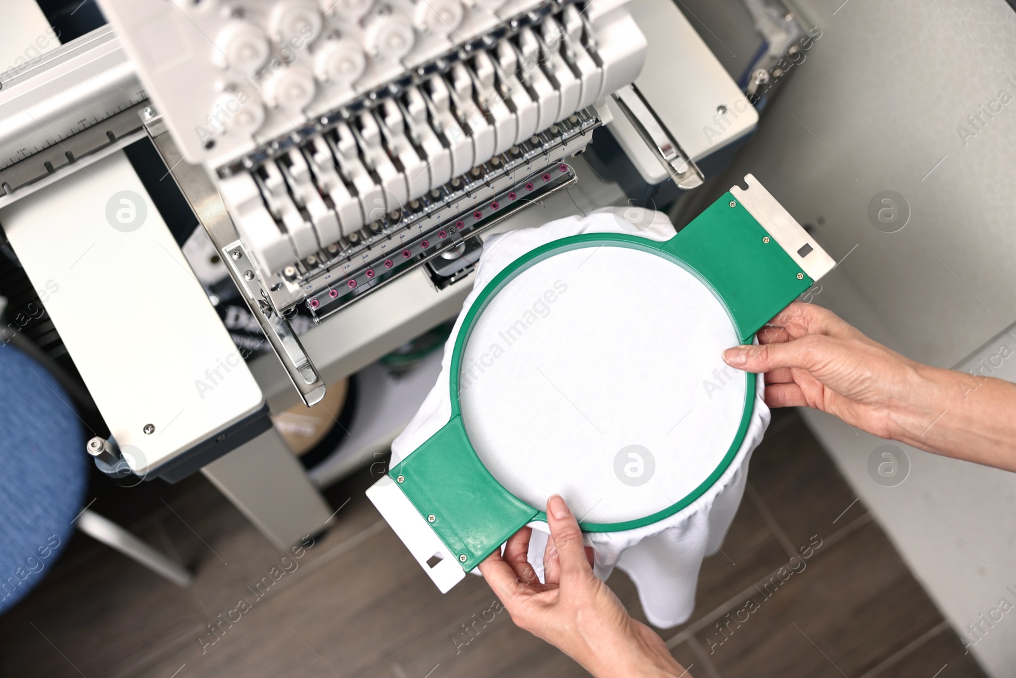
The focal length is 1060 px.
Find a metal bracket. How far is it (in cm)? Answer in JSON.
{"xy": [236, 261], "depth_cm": 79.7}
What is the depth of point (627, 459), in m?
0.77
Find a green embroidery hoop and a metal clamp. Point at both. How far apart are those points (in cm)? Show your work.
Green embroidery hoop: pixel (701, 252), depth ≈ 79.1 cm
Metal clamp: pixel (658, 138), depth ≈ 86.0 cm
Gap in the image plane ≈ 10.0 cm
Depth gap = 86.0 − 79.1 = 6.9 cm
Straight-line distance = √(gap in the image plane² + depth gap²) = √(10.0² + 6.9²) = 12.1 cm
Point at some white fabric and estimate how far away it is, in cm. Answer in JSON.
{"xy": [606, 398], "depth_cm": 77.8}
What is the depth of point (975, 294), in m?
0.98
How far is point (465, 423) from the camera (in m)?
0.77
